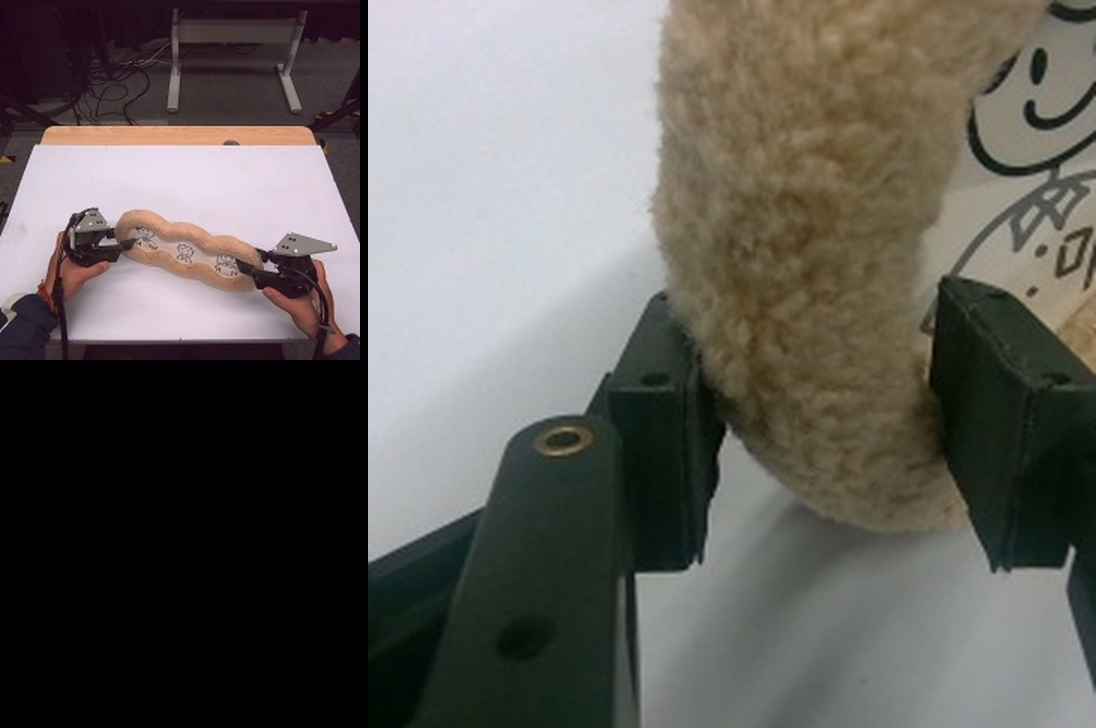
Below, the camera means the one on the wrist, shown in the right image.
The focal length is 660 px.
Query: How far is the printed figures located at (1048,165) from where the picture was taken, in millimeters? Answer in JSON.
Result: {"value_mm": 100}
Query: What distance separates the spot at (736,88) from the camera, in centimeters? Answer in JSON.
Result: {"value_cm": 6.9}
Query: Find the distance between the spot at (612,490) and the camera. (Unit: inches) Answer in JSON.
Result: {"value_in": 2.7}
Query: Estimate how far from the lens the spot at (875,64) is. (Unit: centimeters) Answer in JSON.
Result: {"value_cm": 6.5}
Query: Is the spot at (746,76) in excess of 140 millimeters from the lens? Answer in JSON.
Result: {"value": false}
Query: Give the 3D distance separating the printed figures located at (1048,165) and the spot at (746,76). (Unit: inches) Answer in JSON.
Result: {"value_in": 2.3}
